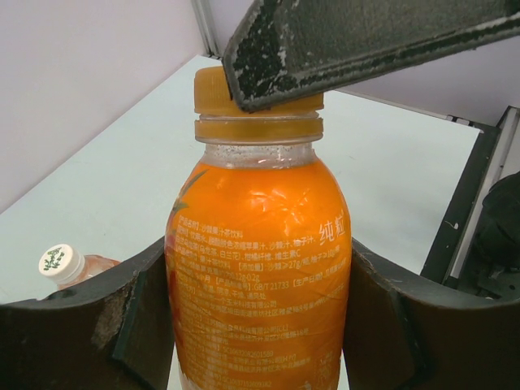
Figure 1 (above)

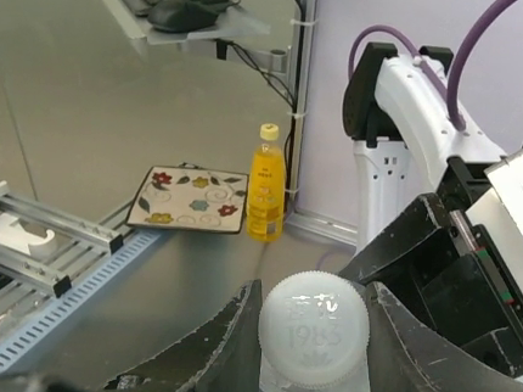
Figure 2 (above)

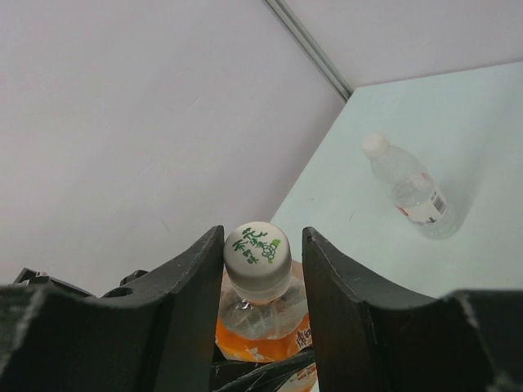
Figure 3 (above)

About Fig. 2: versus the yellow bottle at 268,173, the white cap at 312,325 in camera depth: closer
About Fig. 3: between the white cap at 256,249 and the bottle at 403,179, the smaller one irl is the white cap.
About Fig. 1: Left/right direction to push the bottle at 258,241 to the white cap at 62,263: left.
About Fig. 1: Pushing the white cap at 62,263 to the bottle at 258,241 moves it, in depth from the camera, closer
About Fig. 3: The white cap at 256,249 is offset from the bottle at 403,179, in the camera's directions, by 18.8 centimetres left, 4.7 centimetres down and 28.7 centimetres back.
